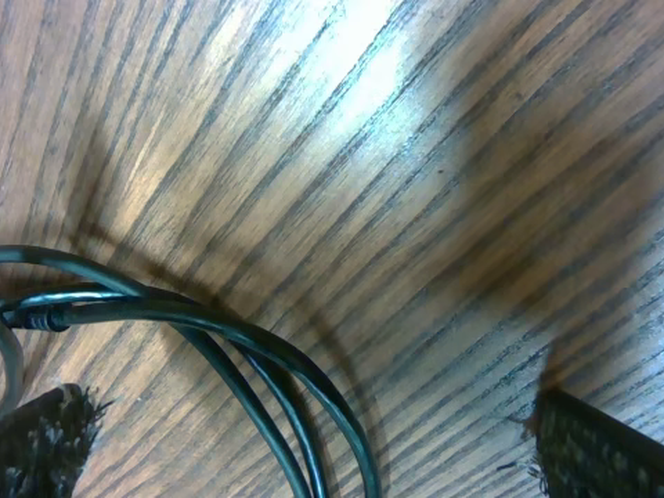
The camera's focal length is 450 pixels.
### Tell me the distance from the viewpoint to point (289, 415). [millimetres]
Around 114 mm

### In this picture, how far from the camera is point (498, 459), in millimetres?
Around 105 mm

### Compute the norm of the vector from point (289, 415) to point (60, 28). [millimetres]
Around 103 mm

